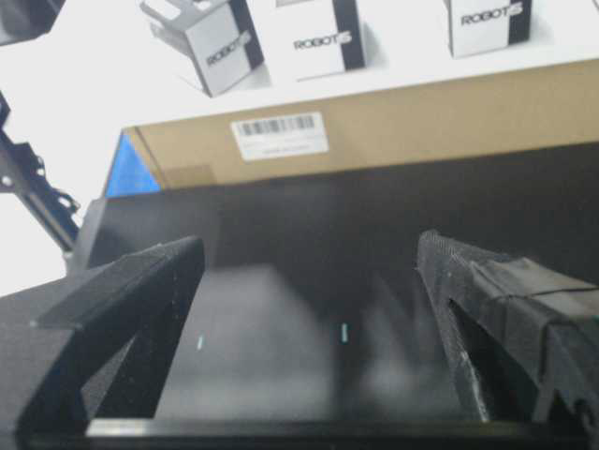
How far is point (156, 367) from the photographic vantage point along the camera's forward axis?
5.26 inches

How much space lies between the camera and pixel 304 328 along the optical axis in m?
0.402

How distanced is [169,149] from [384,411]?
25.7cm

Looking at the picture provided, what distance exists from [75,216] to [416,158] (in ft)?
1.078

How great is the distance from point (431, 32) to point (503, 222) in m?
0.138

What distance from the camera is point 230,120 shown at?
449mm

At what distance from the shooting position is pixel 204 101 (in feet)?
1.345

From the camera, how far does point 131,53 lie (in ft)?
1.528

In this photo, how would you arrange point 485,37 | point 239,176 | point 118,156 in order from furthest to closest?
point 118,156, point 239,176, point 485,37

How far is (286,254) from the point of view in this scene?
444 mm

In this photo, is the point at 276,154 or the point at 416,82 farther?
the point at 276,154

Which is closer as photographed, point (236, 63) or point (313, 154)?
point (236, 63)

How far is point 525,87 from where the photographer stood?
41.2cm

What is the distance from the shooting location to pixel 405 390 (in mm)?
361

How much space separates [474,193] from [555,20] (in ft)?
0.416

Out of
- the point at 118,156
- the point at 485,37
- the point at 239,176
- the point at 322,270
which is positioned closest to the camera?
the point at 485,37

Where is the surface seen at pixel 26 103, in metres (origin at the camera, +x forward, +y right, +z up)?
(0.720, -0.319, 0.154)

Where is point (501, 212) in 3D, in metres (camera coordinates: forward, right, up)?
(0.429, 0.145, 0.015)

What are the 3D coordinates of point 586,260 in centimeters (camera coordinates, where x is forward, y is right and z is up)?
(39.2, 18.7, -1.7)

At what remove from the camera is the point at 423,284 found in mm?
406

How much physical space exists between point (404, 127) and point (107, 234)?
9.85 inches

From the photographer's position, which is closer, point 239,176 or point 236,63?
point 236,63

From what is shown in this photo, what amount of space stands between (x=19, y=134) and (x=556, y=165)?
1.299ft
